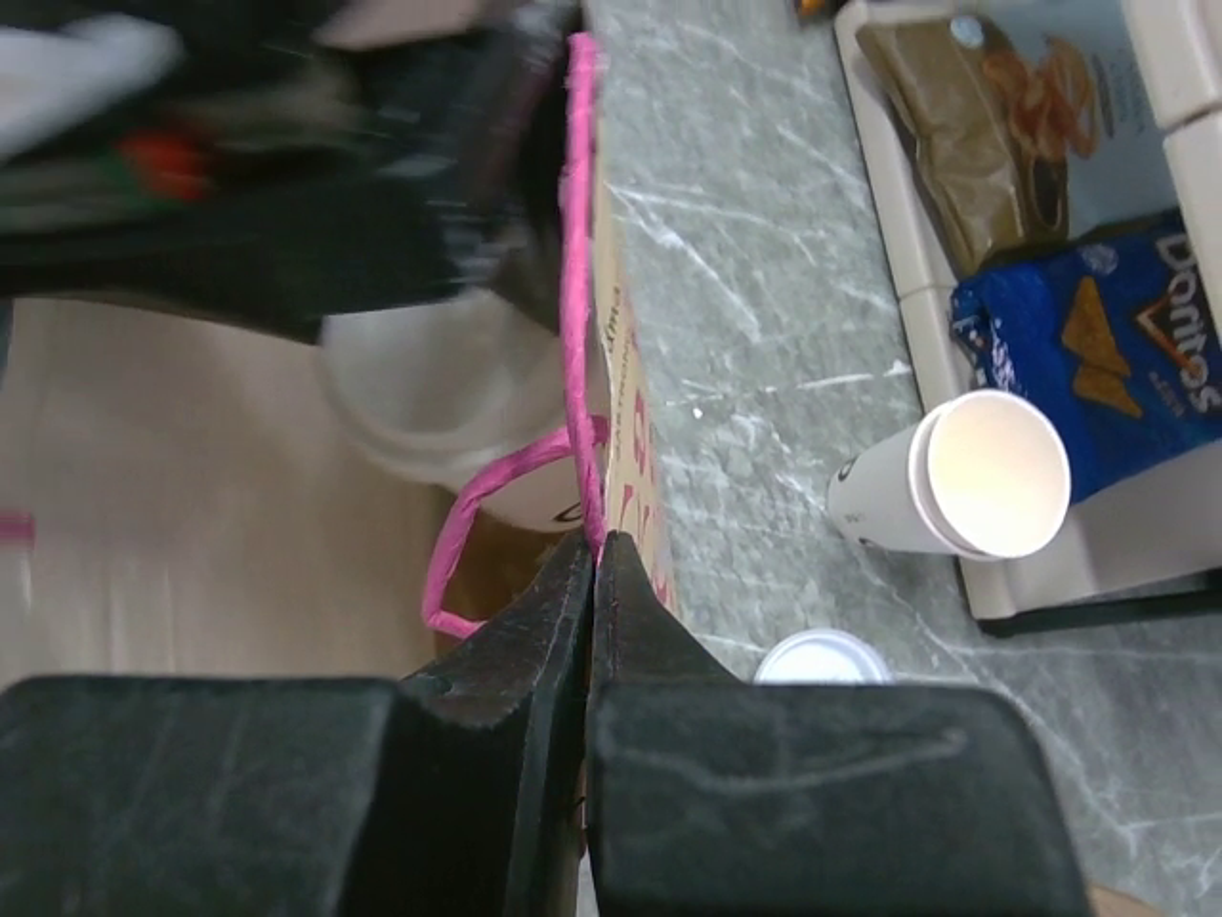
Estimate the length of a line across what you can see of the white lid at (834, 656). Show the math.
Actual size: about 6.9 cm
Opposite edges: (768, 656), (879, 656)
Size in pixels = 879 - 768 = 111 px
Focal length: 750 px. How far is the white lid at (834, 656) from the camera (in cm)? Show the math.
Depth = focal length * actual size / size in pixels = 750 * 6.9 / 111 = 46.6 cm
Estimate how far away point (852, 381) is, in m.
0.524
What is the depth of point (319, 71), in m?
0.082
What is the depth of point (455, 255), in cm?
8.7
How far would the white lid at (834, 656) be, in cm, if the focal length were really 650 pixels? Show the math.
Depth = focal length * actual size / size in pixels = 650 * 6.9 / 111 = 40.4 cm
